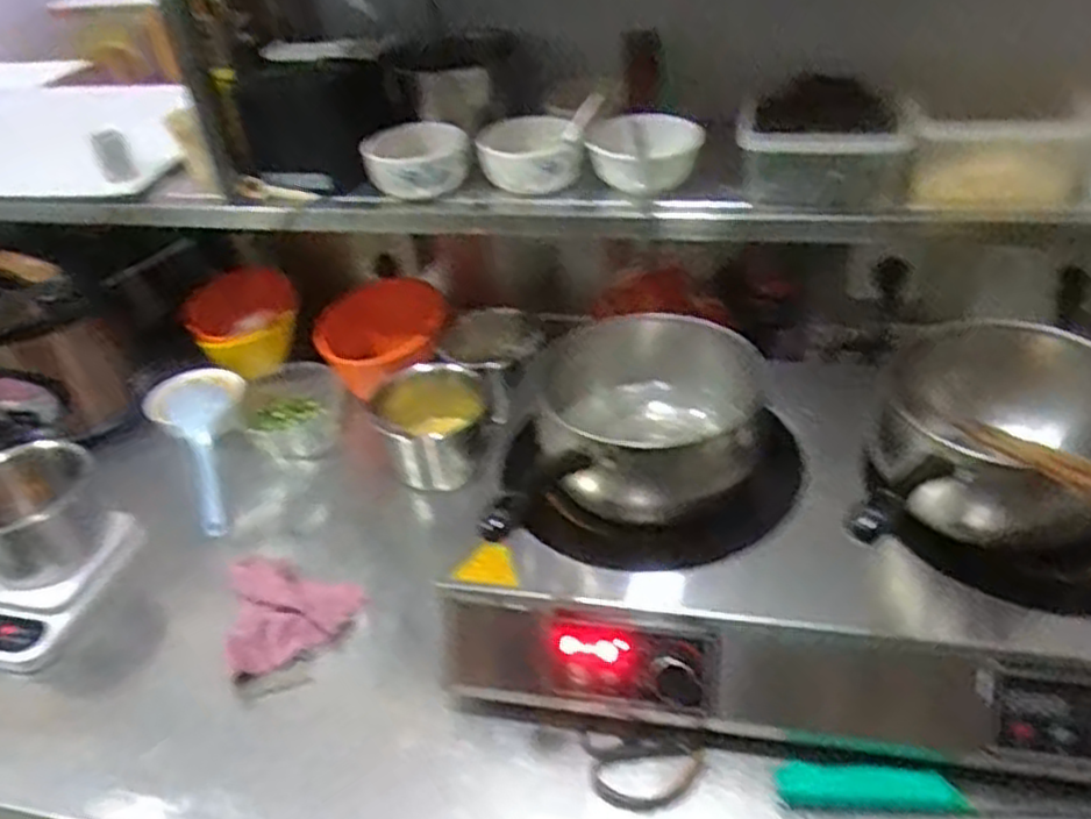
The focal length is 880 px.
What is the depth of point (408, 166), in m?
0.93
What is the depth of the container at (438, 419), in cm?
102.2
